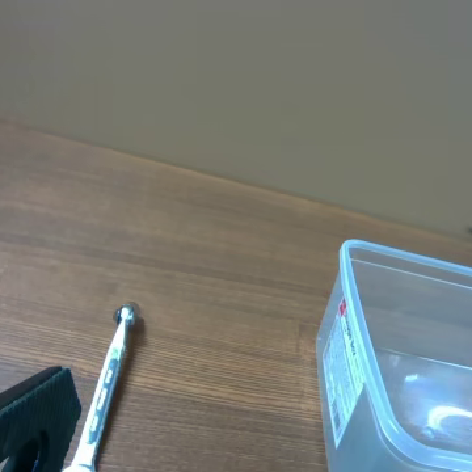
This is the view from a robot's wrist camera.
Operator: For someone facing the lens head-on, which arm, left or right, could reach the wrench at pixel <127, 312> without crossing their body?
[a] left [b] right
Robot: b
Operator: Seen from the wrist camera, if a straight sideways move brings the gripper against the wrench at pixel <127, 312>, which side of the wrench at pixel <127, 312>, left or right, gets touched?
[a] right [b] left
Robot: a
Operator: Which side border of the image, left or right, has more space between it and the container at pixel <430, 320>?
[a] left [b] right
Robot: a
